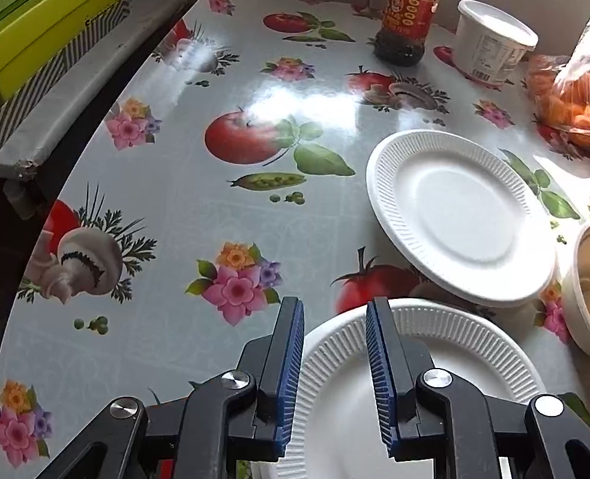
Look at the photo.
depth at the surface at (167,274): 233 millimeters
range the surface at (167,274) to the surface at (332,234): 117 millimeters
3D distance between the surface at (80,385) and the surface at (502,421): 219 millimeters
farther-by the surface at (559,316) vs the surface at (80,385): 49 millimeters
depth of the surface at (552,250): 258 millimeters
